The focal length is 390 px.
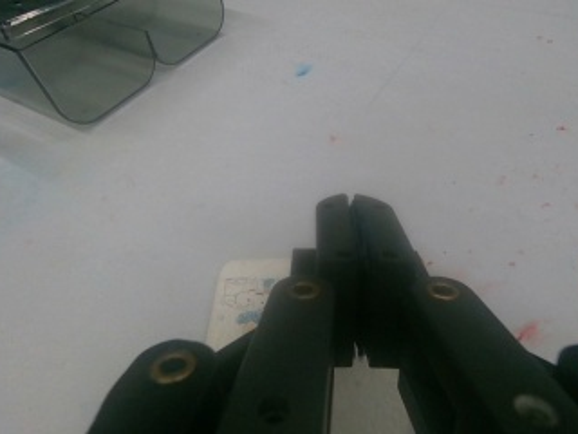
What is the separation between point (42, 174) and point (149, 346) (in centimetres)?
10.7

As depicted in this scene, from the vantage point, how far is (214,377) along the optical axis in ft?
0.190

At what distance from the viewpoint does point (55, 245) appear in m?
0.156

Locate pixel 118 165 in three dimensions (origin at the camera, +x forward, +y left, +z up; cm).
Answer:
(18.2, 7.6, 2.3)

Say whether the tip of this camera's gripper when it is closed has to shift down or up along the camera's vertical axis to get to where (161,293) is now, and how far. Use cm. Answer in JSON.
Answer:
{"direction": "down", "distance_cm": 2.0}

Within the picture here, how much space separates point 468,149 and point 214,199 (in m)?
0.110

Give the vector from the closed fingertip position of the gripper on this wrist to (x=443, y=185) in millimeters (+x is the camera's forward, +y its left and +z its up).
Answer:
(41, -44, 19)

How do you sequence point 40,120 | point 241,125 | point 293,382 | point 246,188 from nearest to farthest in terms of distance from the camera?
point 293,382 → point 246,188 → point 241,125 → point 40,120

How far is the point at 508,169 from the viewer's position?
0.505ft

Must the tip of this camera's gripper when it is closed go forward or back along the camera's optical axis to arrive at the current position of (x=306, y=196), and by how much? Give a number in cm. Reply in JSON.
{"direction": "forward", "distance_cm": 4.6}

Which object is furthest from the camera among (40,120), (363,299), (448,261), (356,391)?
(40,120)

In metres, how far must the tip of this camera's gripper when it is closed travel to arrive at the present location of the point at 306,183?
0.055

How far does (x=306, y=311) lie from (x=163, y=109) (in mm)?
170

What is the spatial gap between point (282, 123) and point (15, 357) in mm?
134

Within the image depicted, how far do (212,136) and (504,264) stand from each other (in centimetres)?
13.6

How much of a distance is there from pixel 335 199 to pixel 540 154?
0.109m

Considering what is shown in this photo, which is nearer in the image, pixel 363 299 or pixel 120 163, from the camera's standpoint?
pixel 363 299

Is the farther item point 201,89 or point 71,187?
point 201,89

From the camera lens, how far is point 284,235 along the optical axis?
146 mm

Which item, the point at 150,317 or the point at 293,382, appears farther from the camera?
the point at 150,317

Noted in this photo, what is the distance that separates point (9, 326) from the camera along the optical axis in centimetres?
13.6

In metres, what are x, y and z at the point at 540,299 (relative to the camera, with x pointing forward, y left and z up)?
(0.118, -0.080, -0.026)

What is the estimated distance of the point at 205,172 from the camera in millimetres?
172

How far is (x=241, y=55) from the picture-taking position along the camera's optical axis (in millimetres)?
233

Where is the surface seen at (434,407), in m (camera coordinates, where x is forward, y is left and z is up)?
(0.060, -0.023, -0.030)

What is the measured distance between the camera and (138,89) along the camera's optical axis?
0.218 m

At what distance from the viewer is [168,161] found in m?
0.179
